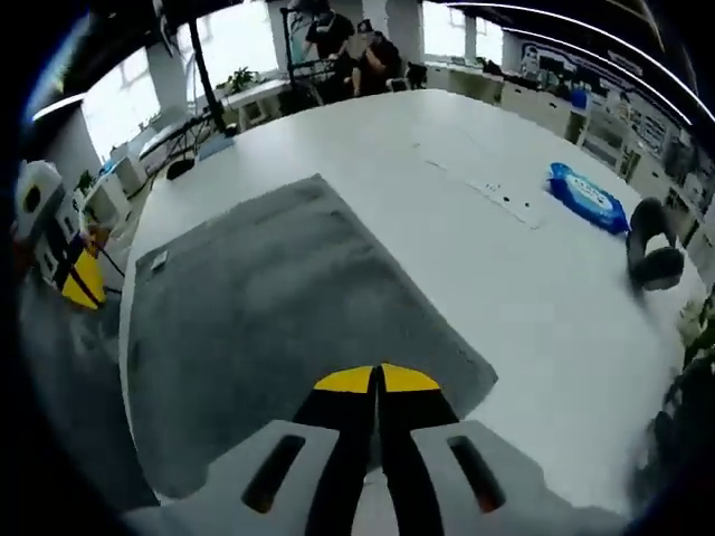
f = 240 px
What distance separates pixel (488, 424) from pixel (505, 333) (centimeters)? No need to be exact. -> 8 cm
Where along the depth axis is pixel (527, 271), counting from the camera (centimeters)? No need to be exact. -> 21 cm
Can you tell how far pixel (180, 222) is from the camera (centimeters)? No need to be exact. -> 31 cm
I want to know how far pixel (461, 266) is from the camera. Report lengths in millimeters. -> 223 mm
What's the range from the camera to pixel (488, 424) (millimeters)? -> 130 mm
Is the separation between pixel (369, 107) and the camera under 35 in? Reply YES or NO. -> YES
